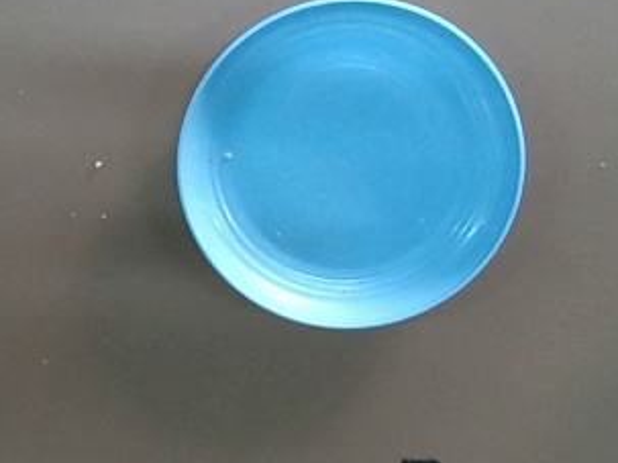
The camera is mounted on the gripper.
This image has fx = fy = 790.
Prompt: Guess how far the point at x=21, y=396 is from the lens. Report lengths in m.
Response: Looking through the camera, the point at x=21, y=396 is about 0.526 meters away.

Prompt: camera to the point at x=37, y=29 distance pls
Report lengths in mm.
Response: The distance from the camera to the point at x=37, y=29 is 446 millimeters.

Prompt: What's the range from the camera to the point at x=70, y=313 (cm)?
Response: Relative to the camera, the point at x=70, y=313 sits at a depth of 50.7 centimeters.

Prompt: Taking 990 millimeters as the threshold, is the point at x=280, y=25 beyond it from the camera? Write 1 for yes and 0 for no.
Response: 0

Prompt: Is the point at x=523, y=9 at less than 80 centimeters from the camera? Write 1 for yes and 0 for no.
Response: 1

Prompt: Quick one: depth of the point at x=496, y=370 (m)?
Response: The distance from the camera to the point at x=496, y=370 is 0.539 meters.

